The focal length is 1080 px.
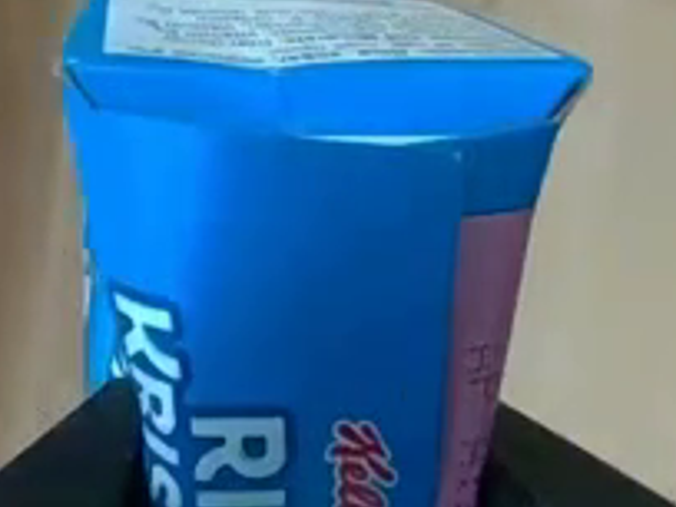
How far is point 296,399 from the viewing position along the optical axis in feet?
0.260

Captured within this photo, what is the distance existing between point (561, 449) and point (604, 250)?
0.298m

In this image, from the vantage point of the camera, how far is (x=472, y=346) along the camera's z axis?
0.082m

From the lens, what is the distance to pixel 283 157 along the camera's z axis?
0.074 m

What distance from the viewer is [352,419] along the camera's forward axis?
8.1 cm

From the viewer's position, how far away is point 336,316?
78mm

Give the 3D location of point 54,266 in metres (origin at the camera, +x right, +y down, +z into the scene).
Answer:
(-0.093, 0.004, 0.342)

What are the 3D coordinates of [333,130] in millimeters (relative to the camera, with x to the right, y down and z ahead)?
(-1, -9, 75)

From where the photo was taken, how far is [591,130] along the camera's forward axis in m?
0.378

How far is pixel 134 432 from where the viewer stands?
0.290ft

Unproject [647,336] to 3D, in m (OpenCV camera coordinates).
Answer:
(0.104, 0.028, 0.383)

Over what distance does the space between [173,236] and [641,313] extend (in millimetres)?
328

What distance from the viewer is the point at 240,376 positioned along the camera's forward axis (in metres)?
0.078

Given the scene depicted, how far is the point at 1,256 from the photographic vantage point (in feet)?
1.110
